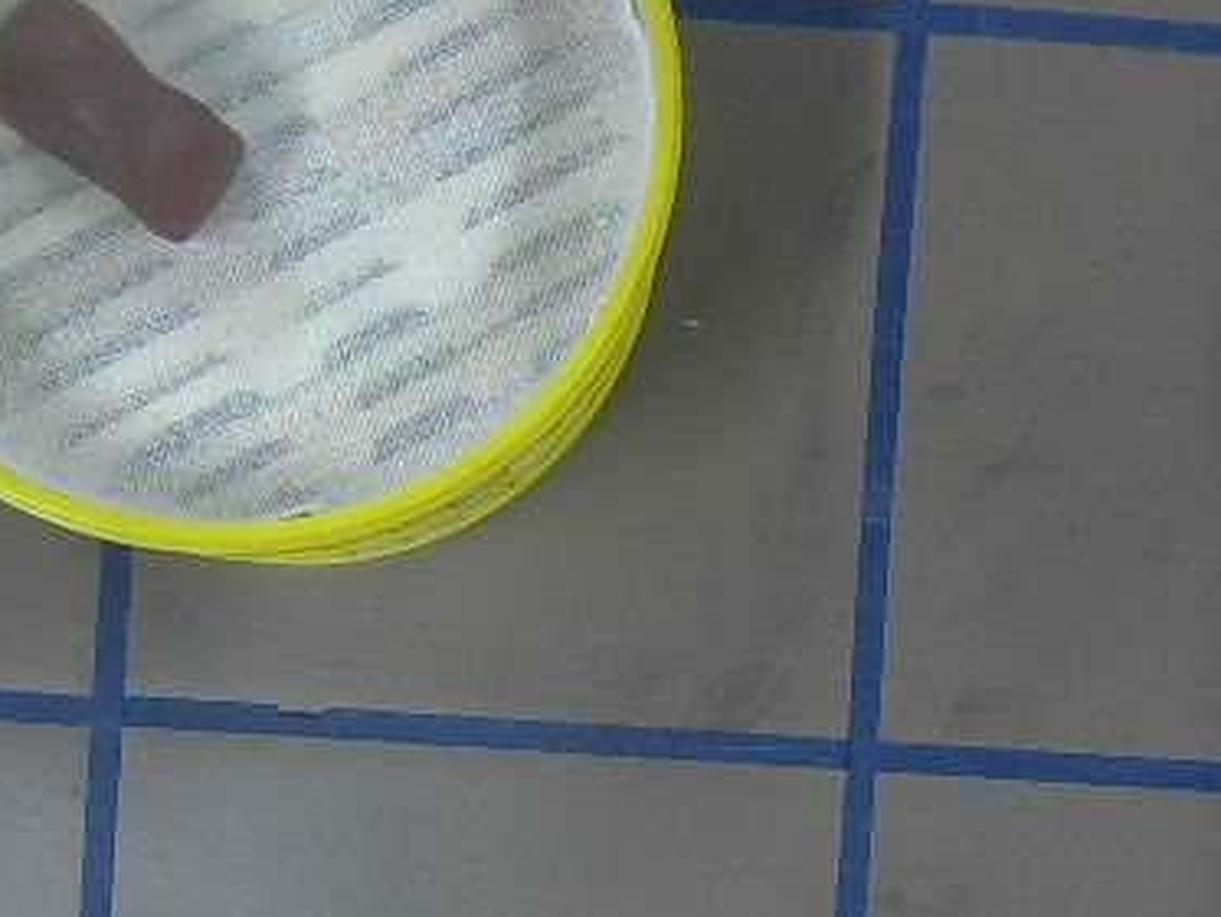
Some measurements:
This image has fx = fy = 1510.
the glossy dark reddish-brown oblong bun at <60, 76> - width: 0.030 m
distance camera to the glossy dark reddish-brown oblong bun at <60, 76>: 0.363 m
